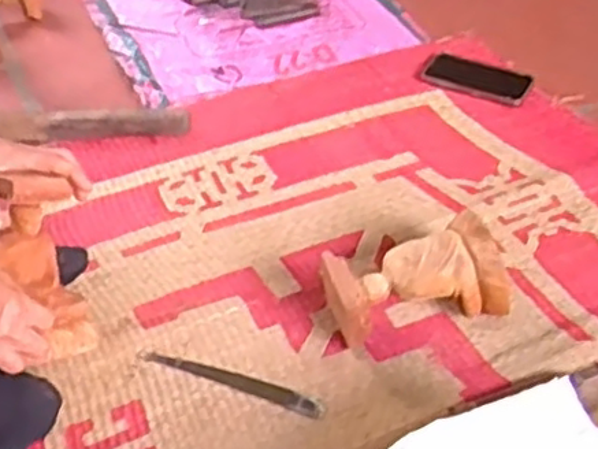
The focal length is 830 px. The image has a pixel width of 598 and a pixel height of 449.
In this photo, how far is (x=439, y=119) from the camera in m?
1.123

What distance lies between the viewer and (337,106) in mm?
1160

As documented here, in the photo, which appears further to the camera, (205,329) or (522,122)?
(522,122)

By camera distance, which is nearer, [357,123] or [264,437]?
[264,437]

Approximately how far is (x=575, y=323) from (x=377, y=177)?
1.041ft

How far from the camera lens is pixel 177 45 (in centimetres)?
130.5

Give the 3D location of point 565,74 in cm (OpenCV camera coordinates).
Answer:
(38.1, -21.4, 118.6)

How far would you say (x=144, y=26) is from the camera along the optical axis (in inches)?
53.93

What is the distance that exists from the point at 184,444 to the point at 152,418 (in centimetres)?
4.6

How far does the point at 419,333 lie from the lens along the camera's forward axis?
84.7 centimetres

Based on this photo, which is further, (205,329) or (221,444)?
(205,329)

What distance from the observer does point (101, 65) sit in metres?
1.289

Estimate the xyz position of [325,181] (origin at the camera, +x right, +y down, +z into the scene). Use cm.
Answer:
(3.3, -5.4, 104.3)

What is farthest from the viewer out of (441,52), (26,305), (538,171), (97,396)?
(441,52)

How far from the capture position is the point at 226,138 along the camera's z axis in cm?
110.5

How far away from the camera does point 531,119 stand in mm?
1112

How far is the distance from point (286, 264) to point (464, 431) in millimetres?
340

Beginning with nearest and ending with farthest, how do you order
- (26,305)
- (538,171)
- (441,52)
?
1. (26,305)
2. (538,171)
3. (441,52)

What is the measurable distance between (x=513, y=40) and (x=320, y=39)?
0.294 m

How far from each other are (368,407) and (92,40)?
33.22 inches

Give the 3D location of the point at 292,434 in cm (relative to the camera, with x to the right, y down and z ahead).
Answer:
(-0.6, 19.3, 76.0)

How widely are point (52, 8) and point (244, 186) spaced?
0.621 m

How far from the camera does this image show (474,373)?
800 millimetres
